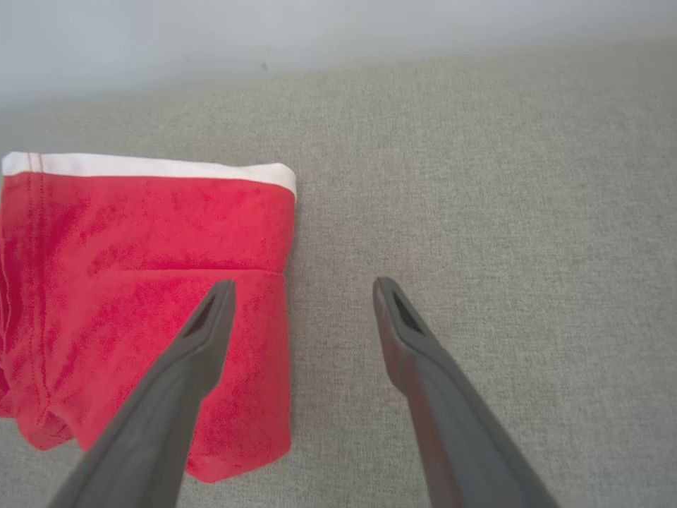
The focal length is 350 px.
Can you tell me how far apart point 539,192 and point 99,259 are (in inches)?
9.78

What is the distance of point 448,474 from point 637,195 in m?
0.222

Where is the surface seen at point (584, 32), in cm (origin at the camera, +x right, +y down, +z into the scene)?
(26.1, -23.4, 38.1)

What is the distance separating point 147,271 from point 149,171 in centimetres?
5.6

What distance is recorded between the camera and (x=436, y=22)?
37.7 cm

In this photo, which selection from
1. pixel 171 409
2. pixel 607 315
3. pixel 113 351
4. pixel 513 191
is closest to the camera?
pixel 171 409

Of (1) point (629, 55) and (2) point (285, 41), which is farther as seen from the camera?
(2) point (285, 41)

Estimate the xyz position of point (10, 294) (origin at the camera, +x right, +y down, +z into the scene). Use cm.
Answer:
(-16.8, 2.0, 16.0)

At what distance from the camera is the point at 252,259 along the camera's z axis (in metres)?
0.173

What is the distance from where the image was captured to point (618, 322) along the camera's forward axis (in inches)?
6.93

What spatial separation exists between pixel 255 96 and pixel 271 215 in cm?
15.1

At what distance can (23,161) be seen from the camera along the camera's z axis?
0.168m

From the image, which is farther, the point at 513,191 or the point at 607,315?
the point at 513,191

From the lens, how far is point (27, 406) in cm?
15.2

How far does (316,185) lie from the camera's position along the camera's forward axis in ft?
0.752

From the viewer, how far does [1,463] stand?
0.176m

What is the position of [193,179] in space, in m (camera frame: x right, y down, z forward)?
(-0.079, -0.041, 0.184)

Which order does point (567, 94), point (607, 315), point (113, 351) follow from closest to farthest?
point (113, 351) < point (607, 315) < point (567, 94)

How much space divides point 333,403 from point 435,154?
0.546 feet

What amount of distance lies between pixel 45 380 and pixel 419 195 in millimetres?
227

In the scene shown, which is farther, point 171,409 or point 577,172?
point 577,172

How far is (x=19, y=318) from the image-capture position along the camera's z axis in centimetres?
16.1

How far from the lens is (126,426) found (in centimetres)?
5.7
